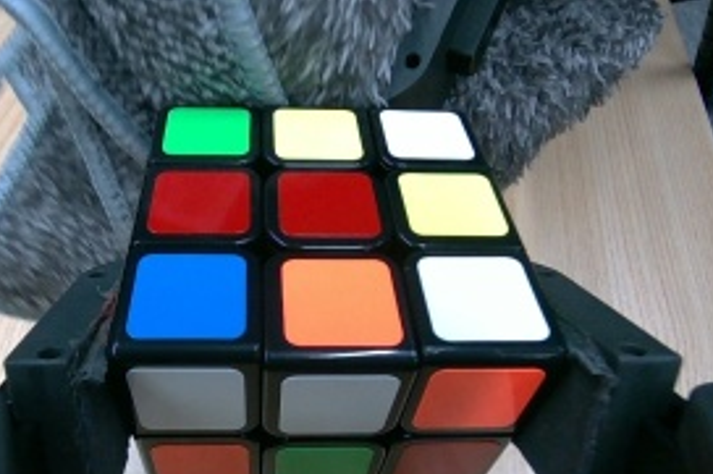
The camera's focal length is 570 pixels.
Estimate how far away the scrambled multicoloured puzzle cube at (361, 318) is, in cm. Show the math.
Real size ≈ 5.9 cm
Edges: (116, 318), (546, 318)
Size in pixels = 546 - 116 = 430 px
Depth = focal length · real size / size in pixels = 570 · 5.9 / 430 = 7.8 cm
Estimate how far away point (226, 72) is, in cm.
10.6
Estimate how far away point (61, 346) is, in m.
0.075
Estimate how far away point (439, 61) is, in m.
0.117
